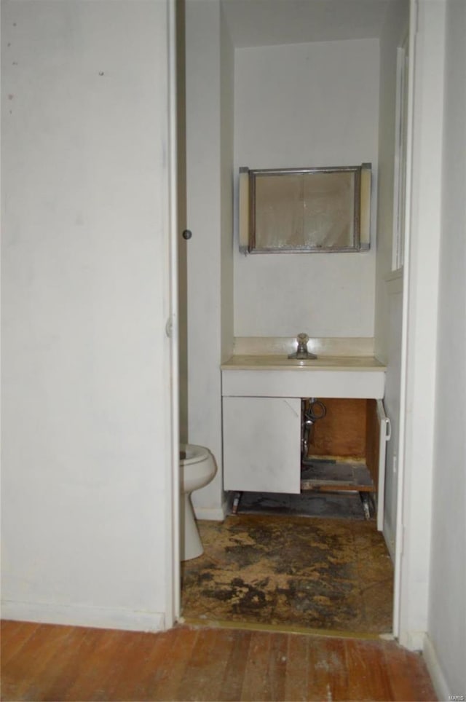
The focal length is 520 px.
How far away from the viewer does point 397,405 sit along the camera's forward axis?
7.47 feet

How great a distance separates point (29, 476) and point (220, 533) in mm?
1155

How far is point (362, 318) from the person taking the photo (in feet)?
10.6

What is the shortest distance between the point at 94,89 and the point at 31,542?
5.26 ft

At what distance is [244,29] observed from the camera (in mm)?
2984

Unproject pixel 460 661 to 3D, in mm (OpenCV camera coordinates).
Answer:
(585, 798, 1345)

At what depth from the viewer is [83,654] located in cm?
171

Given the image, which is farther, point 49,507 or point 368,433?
point 368,433

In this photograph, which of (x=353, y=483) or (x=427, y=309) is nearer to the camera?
(x=427, y=309)

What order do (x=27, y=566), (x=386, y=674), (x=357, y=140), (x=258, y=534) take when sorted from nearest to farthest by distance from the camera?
1. (x=386, y=674)
2. (x=27, y=566)
3. (x=258, y=534)
4. (x=357, y=140)

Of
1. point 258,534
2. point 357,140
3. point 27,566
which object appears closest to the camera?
point 27,566

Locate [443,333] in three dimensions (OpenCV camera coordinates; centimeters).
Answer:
(64, -5, 159)

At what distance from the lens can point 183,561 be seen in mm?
2361

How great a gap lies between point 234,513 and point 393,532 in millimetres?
929

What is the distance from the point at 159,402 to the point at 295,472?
125 centimetres

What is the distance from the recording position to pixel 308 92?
3186mm

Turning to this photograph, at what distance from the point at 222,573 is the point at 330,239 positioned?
6.56ft

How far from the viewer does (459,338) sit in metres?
1.42

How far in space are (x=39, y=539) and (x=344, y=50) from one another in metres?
3.09

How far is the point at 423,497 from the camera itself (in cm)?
172

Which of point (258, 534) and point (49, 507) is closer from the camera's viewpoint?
point (49, 507)

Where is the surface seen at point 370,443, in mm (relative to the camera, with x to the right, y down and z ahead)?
(806, 545, 3074)

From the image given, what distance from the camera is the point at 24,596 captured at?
1.91 m
